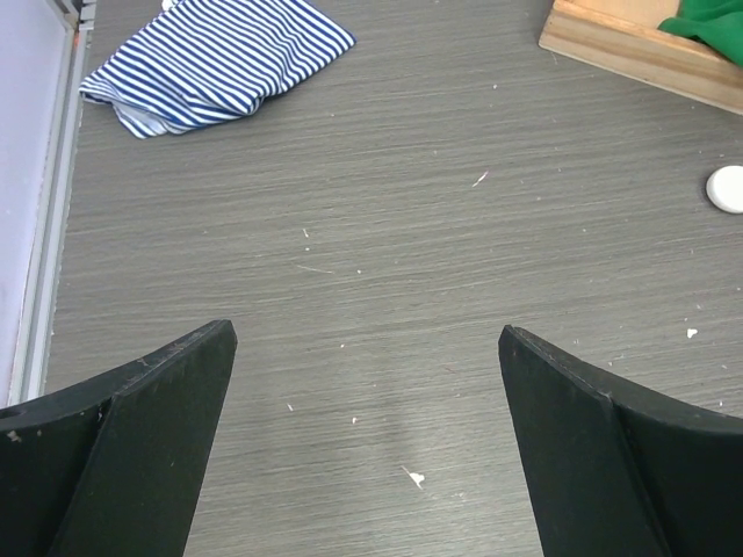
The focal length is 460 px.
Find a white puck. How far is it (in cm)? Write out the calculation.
Position in the image: (718, 192)
Opposite edges: (725, 167), (725, 210)
Apparent span = 210 - 167 = 43 px
Real span ~ 4.4 cm
Depth = focal length * real span / apparent span = 460 * 4.4 / 43 = 47.1 cm
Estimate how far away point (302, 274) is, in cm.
43.5
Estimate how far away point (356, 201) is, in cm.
46.0
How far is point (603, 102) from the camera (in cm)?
49.5
